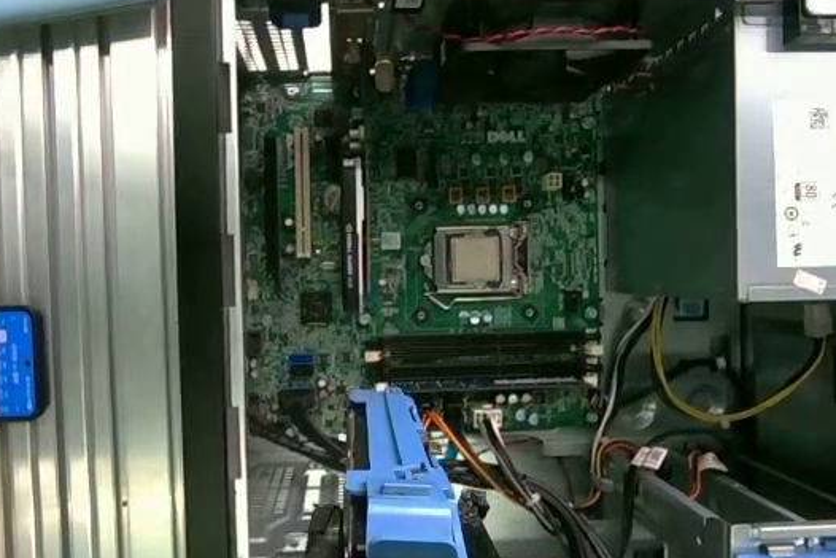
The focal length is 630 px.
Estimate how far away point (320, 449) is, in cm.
37.5
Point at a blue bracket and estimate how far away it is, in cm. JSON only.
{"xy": [414, 525], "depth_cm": 12.2}
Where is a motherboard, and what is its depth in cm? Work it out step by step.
Pixel: (425, 259)
Edge pixels: (420, 111), (423, 405)
Size in pixels = √((423 − 420)² + (405 − 111)²) = 294 px
True size ≈ 19.8 cm
Depth = focal length × true size / size in pixels = 630 × 19.8 / 294 = 42.4 cm
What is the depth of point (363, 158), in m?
0.363
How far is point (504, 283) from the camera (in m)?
0.426
